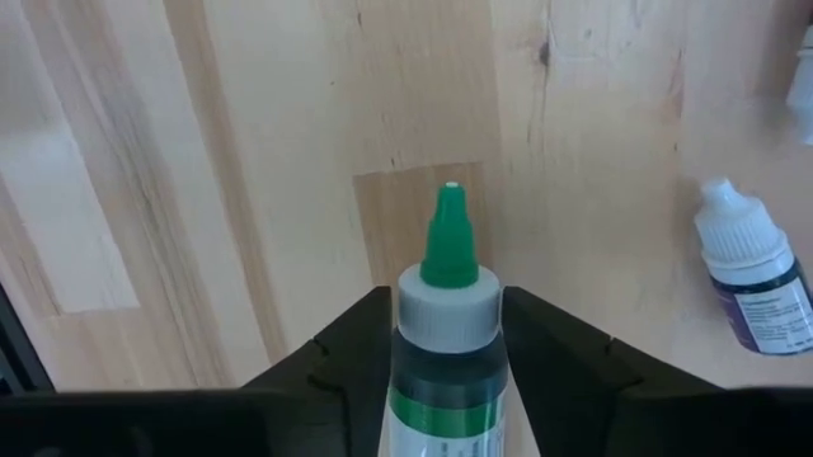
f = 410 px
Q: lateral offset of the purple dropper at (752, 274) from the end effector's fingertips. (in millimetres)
The lateral move that lines the hand up with the purple dropper at (752, 274) is 74 millimetres to the right.
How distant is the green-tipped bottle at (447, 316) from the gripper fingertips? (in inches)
Right now, the green-tipped bottle at (447, 316) is 0.5 inches from the gripper tips.
